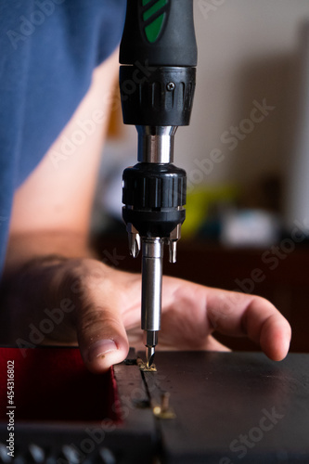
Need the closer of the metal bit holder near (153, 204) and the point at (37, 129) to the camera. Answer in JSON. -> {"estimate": "metal bit holder near (153, 204)"}
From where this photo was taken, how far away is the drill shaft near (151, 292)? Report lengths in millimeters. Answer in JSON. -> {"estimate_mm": 462}
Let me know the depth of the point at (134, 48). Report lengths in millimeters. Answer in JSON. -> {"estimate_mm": 441}
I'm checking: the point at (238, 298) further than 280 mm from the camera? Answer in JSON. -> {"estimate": true}
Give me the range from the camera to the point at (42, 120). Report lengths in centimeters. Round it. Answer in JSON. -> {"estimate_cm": 66}
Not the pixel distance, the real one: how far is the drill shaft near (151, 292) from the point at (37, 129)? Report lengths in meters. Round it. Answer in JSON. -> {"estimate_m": 0.24}
